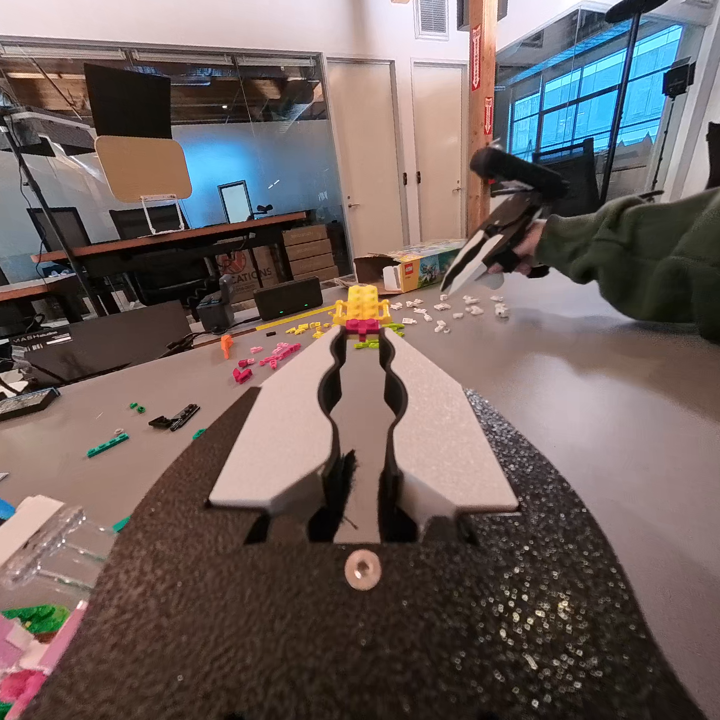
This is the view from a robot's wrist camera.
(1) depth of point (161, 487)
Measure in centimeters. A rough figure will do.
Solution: approx. 7 cm
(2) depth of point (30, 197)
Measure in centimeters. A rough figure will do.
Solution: approx. 270 cm
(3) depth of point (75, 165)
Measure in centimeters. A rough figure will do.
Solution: approx. 273 cm
